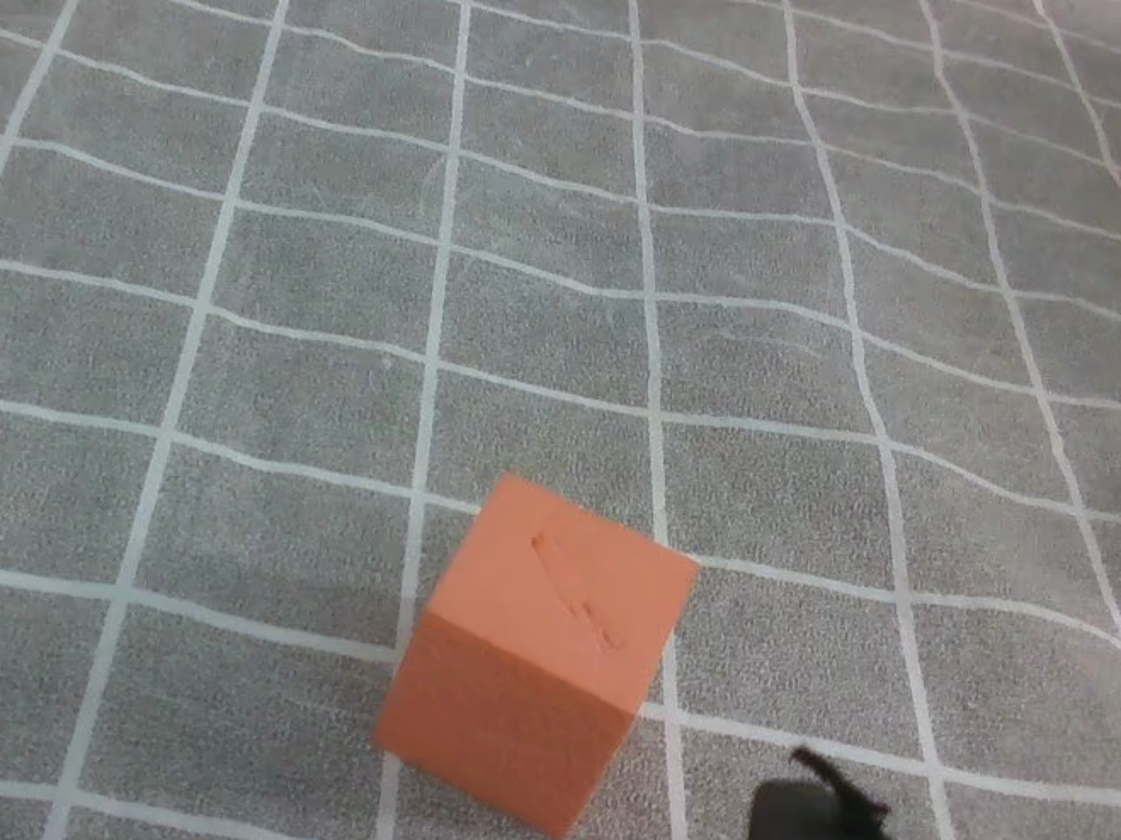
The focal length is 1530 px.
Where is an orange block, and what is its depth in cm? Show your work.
Pixel: (548, 619)
Edge pixels: (466, 791), (602, 518)
Apparent size = sqrt((602 - 466)^2 + (791 - 518)^2) = 305 px
Real size: about 4.7 cm
Distance = focal length * real size / apparent size = 1530 * 4.7 / 305 = 23.6 cm
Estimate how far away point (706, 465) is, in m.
0.307
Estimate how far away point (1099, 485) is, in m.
0.337
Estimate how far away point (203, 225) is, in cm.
32.0
